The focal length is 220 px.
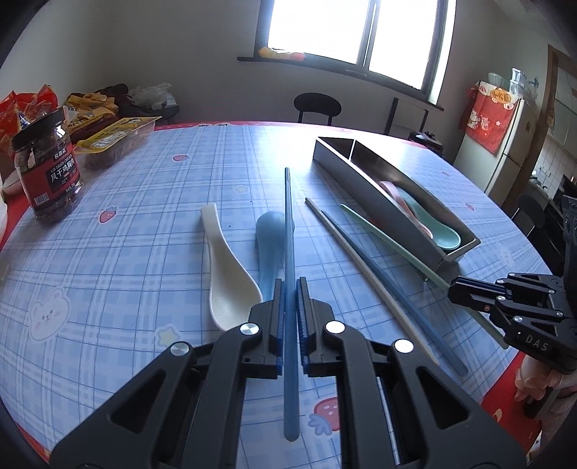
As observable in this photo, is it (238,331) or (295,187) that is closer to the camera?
(238,331)

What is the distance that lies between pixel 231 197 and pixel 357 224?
149mm

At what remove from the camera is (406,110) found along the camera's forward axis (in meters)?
1.284

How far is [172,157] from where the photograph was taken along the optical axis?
31.9 centimetres

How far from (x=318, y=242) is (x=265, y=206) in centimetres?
7.5

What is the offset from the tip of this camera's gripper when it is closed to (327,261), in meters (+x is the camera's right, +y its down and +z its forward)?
(0.036, -0.008, 0.067)

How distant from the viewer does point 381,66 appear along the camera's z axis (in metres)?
1.161

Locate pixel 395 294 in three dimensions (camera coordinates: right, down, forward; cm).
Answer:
(9.5, 5.6, 17.6)

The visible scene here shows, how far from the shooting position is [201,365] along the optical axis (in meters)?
0.062

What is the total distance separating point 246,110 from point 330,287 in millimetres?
1191

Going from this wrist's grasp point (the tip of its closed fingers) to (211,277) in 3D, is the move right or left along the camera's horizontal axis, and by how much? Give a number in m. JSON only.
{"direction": "left", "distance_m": 0.056}

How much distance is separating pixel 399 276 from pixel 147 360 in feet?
0.731

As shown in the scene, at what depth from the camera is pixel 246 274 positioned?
0.154 metres

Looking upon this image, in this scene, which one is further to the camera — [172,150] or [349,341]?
[172,150]

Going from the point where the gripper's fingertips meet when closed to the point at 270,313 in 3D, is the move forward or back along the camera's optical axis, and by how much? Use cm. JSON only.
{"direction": "back", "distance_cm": 3.9}

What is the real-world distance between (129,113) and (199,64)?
0.469 meters

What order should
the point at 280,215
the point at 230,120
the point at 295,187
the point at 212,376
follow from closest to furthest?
the point at 212,376 < the point at 280,215 < the point at 295,187 < the point at 230,120

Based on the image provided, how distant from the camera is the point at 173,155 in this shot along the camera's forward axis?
324 millimetres

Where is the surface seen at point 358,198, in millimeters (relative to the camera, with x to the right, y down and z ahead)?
(90, -42, 275)

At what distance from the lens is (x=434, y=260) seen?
174 millimetres

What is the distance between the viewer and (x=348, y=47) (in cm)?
104.2

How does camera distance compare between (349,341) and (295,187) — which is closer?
(349,341)

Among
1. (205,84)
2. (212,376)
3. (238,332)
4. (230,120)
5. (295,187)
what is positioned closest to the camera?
(212,376)

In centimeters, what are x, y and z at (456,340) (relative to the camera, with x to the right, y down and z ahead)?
(15.1, 9.8, 13.9)

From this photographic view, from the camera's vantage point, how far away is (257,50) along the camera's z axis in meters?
0.883

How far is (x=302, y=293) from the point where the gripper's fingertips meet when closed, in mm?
28

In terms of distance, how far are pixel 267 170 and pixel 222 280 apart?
8.02 inches
